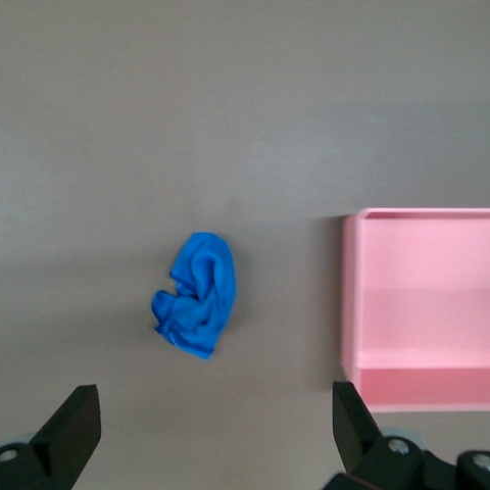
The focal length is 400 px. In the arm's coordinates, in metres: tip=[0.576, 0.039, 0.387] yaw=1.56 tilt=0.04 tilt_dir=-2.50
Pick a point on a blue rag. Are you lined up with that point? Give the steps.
Blue rag: at (193, 315)
Going straight down, the gripper lands at: (238, 266)
Gap right in the image ≈ -0.056 m
Gap up in the image ≈ -0.057 m
Image right, in the arm's axes = (cos(yaw), sin(yaw)) = (cos(1.56), sin(1.56)) = (0.011, 1.000)
Image up, in the arm's axes = (-sin(yaw), cos(yaw)) = (-1.000, 0.011)
Move = gap right · image right + gap up · image up = -0.056 · (0.011, 1.000) + (-0.057) · (-1.000, 0.011) = (0.056, -0.057) m
Goal = tip + move = (0.576, 0.039) + (0.056, -0.057) = (0.632, -0.018) m
Length of the move = √(0.056² + (-0.057)²) = 0.080 m
Lined up (within 0.02 m)? 0.080 ≥ 0.02, so no
